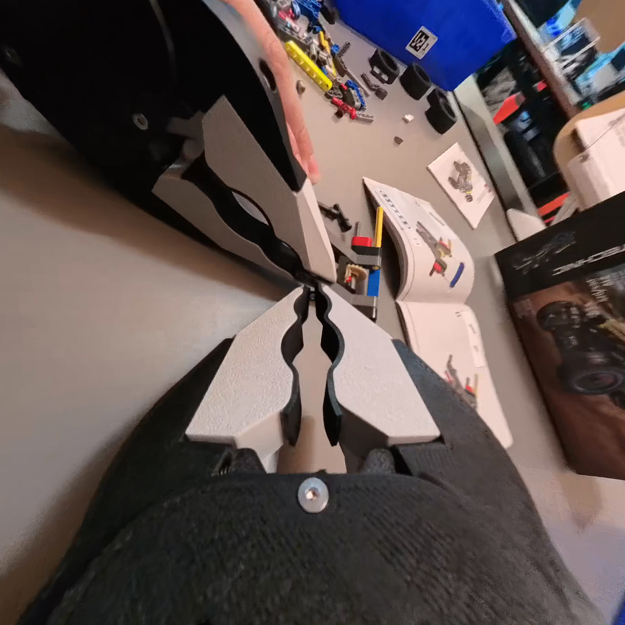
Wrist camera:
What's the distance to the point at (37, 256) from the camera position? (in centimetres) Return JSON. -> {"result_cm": 11.2}
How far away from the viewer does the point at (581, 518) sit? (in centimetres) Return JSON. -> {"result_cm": 25.5}
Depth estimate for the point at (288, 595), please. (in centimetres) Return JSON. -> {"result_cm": 3.9}
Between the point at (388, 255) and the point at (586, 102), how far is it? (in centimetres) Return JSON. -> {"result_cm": 190.8}
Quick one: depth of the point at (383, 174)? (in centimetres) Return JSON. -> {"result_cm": 28.1}
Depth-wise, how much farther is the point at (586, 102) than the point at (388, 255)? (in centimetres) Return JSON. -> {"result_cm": 104.2}
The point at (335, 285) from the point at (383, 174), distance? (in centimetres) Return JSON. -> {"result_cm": 18.2}
